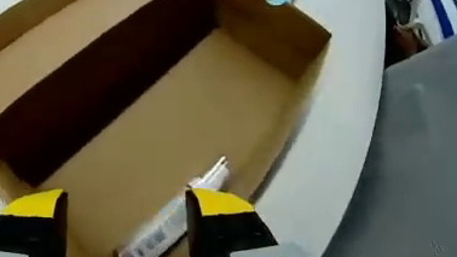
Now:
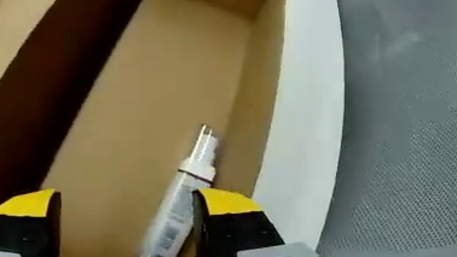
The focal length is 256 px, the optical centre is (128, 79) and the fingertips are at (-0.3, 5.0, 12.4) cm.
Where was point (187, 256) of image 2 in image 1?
out of view
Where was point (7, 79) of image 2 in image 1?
[64, 69]
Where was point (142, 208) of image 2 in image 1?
[144, 210]
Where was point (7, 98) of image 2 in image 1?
[58, 85]
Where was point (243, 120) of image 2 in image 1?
[257, 160]
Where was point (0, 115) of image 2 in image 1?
[47, 98]
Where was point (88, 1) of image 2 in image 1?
[158, 24]
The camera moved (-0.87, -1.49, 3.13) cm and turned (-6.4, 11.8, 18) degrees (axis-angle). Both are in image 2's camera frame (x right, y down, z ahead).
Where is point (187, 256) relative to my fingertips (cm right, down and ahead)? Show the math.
Match in image 1: out of view, so can't triangulate
Depth: about 14.5 cm
Right of the camera: about 4.2 cm
Down from the camera: about 12.5 cm
Offset = (right, down, depth) - fingertips = (4.2, 12.5, 14.5) - (-0.3, 5.0, 12.4) = (4.5, 7.5, 2.1) cm
Between the fingers? no
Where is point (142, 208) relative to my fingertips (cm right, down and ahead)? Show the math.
Match in image 1: (144, 210)
Lens distortion: significant, but it mostly cancels in the depth
With the camera's turn undone = (144, 210) rotated by (6.4, -11.8, -18) degrees = (126, 173)
Parallax in y = 173 - 208 = -35 px
Pixels from centre = 173 - 79 = 94 px
Depth = (focal length * move down - pixels from centre * move ahead) / parallax = (256 * (-1.49) - 94 * 3.13) / (-35) = (-381.44 - 294.22) / (-35) = -675.66 / (-35) = 19.3 cm
Right of the camera: about 1.2 cm
Down from the camera: about 10.7 cm
Offset = (right, down, depth) - fingertips = (1.2, 10.7, 19.3) - (-0.3, 5.0, 12.4) = (1.5, 5.7, 6.9) cm
Between the fingers? no
